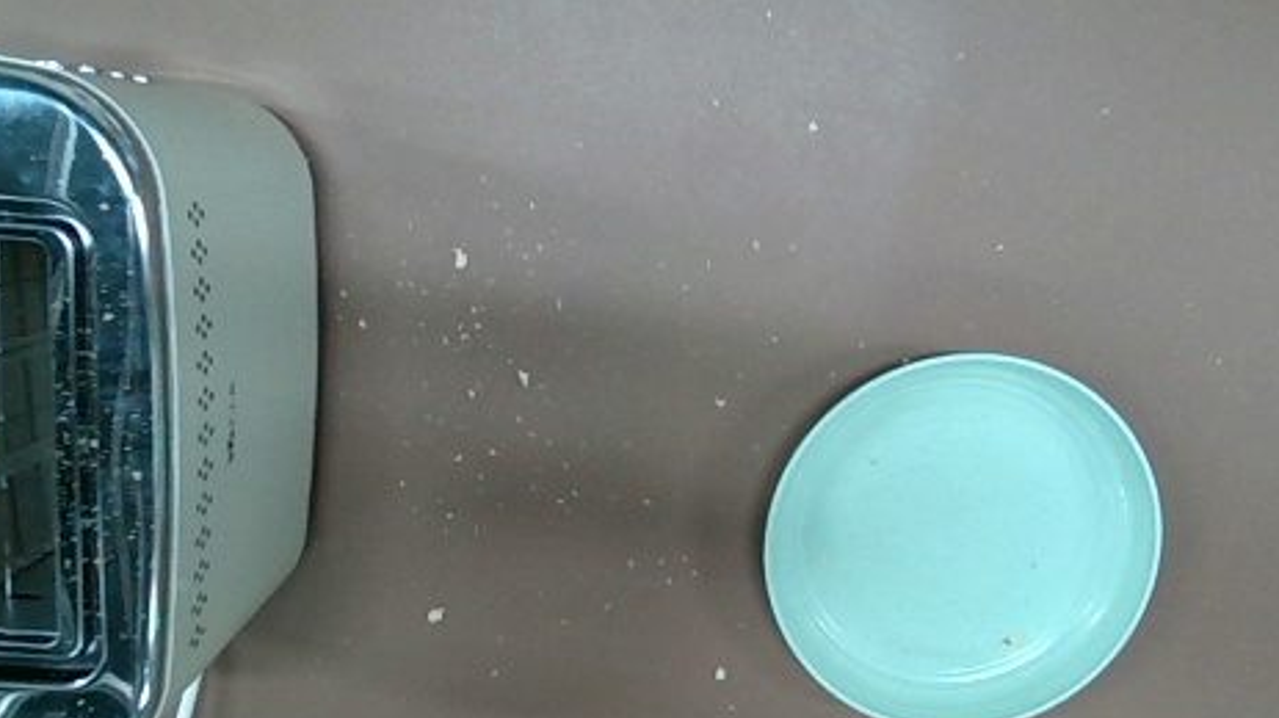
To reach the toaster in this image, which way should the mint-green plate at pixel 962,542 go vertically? Up.
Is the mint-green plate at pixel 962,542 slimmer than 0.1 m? No.
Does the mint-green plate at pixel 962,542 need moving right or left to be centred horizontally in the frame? Left.
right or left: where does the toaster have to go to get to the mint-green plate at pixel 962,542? Right.
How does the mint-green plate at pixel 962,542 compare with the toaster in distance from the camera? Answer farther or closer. Farther.
